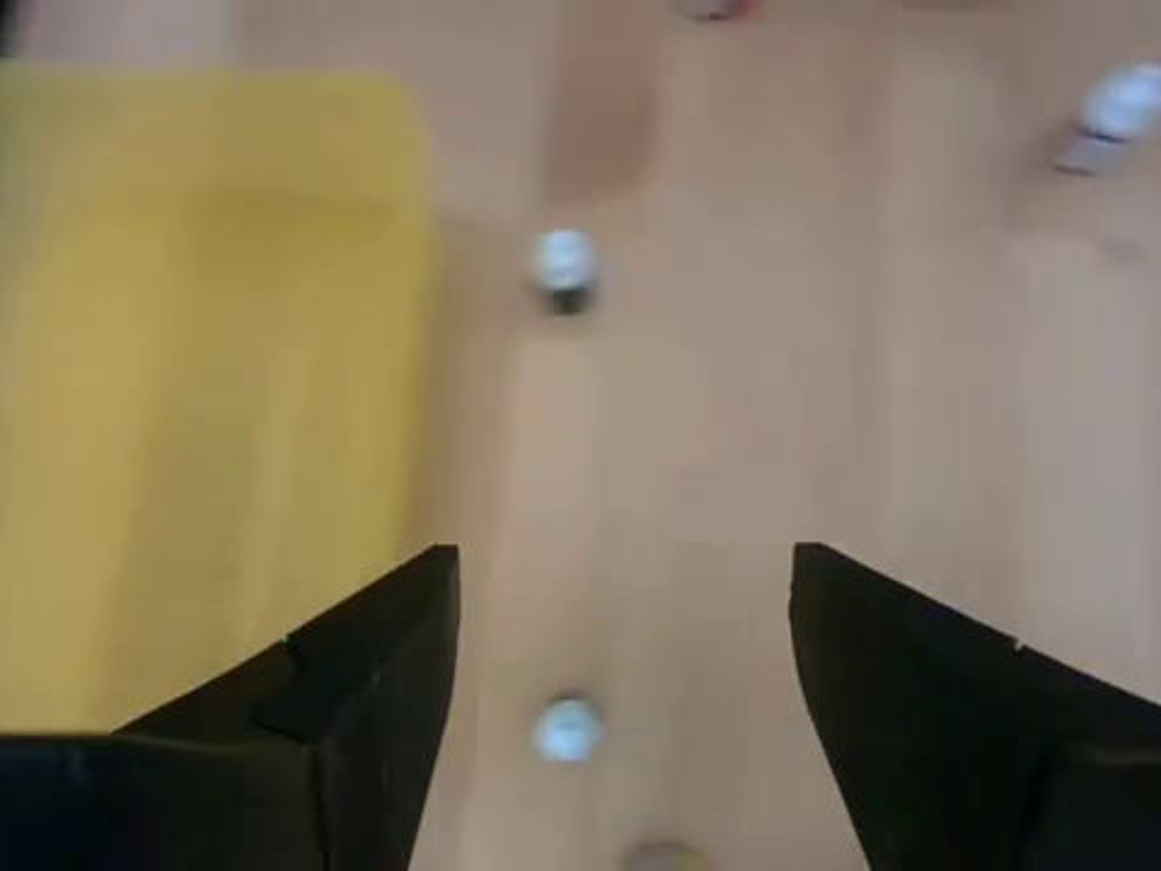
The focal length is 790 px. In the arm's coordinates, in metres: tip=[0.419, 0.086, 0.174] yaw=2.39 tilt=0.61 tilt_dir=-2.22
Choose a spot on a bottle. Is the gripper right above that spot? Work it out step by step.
Bottle: pixel (567, 724)
Where the gripper would land: (625, 626)
Offset right in the image ≈ -0.021 m
Offset up in the image ≈ -0.033 m
Image right, in the arm's axes = (cos(yaw), sin(yaw)) = (cos(2.39), sin(2.39)) = (-0.731, 0.683)
Image up, in the arm's axes = (-sin(yaw), cos(yaw)) = (-0.683, -0.731)
Move = offset right * image right + offset up * image up = -0.021 * (-0.731, 0.683) + (-0.033) * (-0.683, -0.731) = (0.038, 0.010) m
New position = tip + move = (0.419, 0.086) + (0.038, 0.010) = (0.457, 0.096) m
Distance to move = sqrt(0.038^2 + 0.010^2) = 0.039 m
Lined up (within 0.02 m)? 0.039 >= 0.02, so no
